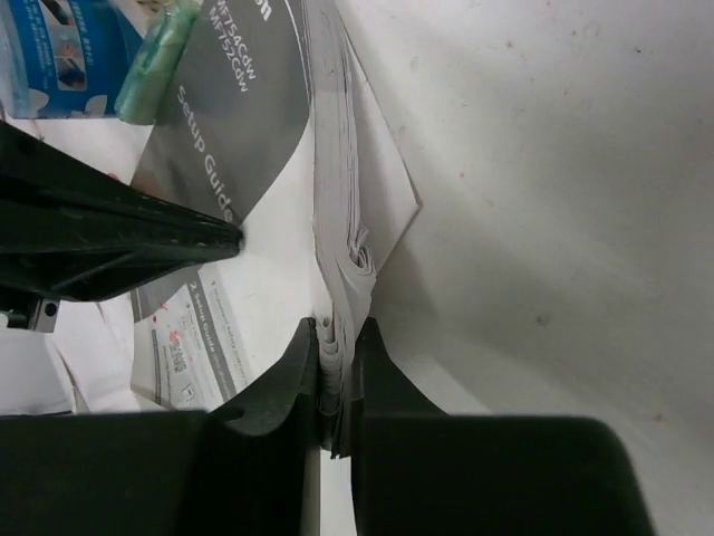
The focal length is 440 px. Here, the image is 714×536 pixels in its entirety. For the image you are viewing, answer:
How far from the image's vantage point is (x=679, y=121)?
0.085 m

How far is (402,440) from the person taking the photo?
0.032 m

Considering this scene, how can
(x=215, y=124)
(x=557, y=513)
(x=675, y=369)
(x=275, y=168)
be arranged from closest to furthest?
1. (x=557, y=513)
2. (x=675, y=369)
3. (x=275, y=168)
4. (x=215, y=124)

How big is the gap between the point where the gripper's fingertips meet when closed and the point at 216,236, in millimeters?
80

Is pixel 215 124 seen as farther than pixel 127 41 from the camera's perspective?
No

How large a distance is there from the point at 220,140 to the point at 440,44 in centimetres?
12.1

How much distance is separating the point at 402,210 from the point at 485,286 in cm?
3.6

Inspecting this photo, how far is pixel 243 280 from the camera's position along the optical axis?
21.0 centimetres

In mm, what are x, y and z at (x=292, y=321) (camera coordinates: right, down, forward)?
(-28, 21, 189)

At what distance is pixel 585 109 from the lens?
0.097 meters

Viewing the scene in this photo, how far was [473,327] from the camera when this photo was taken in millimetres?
132

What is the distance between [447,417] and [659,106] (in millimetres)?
87

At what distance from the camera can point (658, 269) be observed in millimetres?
94

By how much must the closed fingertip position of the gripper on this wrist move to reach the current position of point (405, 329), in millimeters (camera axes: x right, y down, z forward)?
(21, 1, 5)

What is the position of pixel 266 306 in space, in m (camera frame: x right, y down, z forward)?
(-0.042, 0.016, 0.202)

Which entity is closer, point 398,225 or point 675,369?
point 675,369

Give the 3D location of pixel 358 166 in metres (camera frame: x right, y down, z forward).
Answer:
(0.000, -0.035, 0.147)

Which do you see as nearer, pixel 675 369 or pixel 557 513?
pixel 557 513

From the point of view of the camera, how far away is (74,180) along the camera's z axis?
16.4 cm

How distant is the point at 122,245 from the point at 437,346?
0.413 ft

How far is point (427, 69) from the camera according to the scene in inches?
4.82

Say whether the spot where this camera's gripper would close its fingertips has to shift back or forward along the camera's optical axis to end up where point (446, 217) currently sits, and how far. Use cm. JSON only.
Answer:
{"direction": "back", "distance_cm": 1.9}

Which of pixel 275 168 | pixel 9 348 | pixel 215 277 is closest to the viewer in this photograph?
pixel 275 168

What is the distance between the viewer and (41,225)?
15.6 centimetres

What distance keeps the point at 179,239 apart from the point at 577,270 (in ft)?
0.487

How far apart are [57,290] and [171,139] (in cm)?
9.8

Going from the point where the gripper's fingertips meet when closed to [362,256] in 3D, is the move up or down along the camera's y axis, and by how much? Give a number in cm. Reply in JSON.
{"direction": "up", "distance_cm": 2.4}
